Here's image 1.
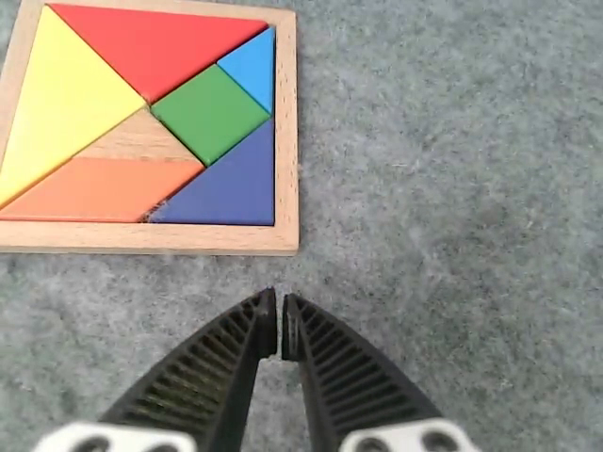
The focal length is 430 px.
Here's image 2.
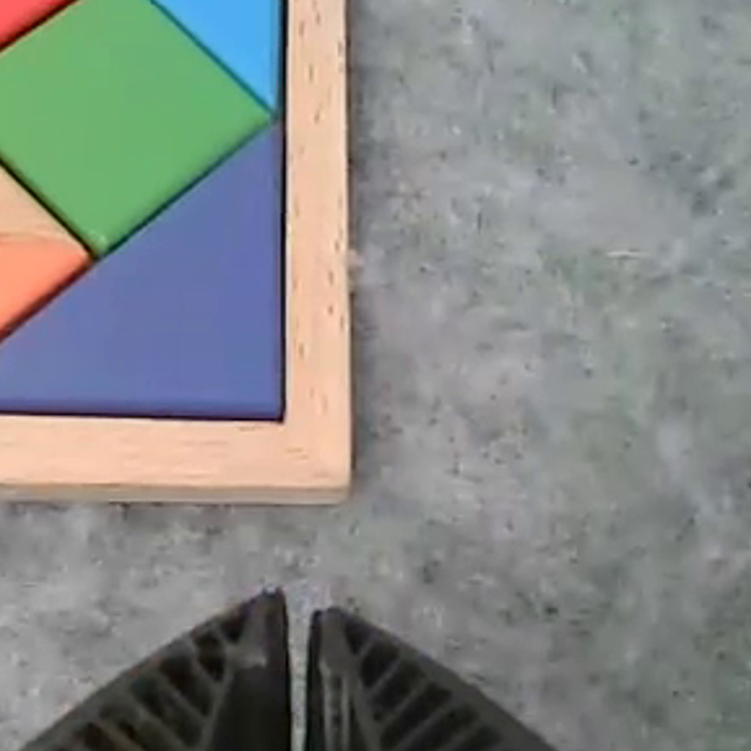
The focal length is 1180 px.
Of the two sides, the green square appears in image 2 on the left.
